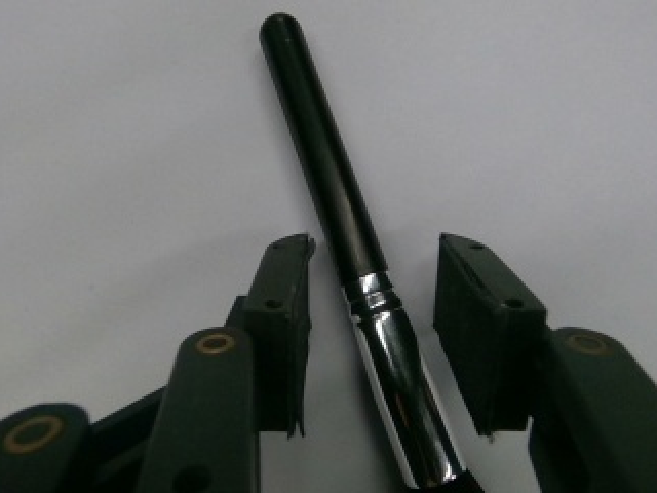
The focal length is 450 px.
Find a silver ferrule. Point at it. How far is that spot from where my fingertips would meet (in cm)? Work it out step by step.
Where the fingertips would meet: pixel (365, 275), depth ≈ 11.4 cm
Silver ferrule: pixel (430, 463), depth ≈ 9.3 cm
Forward = object depth − fingertip depth = 9.3 − 11.4 = -2.1 cm
Right of the fingertips ≈ 1.2 cm
Down from the fingertips ≈ 3.8 cm
Distance = √(forward² + right² + down²) = √((-2.1)² + 1.2² + 3.8²) = 4.5 cm
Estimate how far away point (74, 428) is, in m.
0.06
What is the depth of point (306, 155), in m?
0.11
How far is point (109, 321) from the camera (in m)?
0.11
